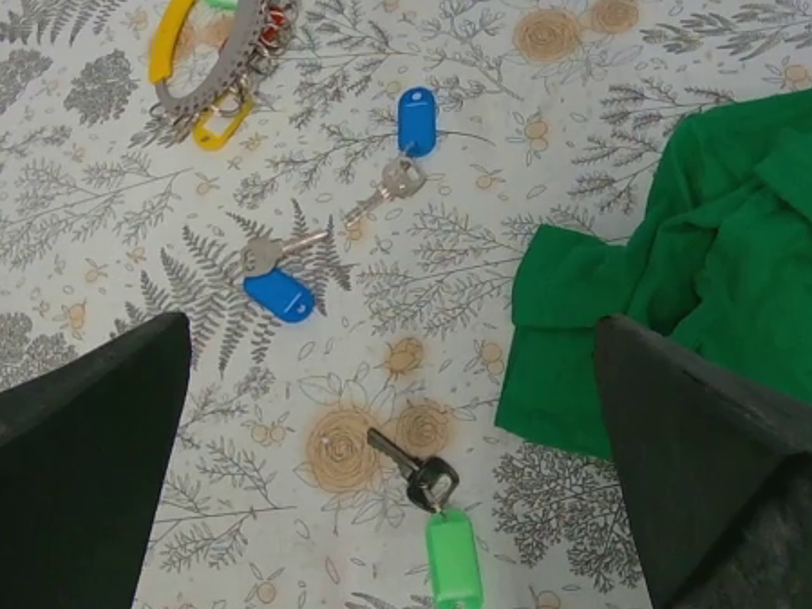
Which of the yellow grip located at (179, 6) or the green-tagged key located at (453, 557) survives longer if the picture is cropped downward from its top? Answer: The green-tagged key
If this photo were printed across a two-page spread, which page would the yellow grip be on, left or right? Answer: Left
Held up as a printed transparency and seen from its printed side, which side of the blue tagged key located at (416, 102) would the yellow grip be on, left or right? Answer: Left
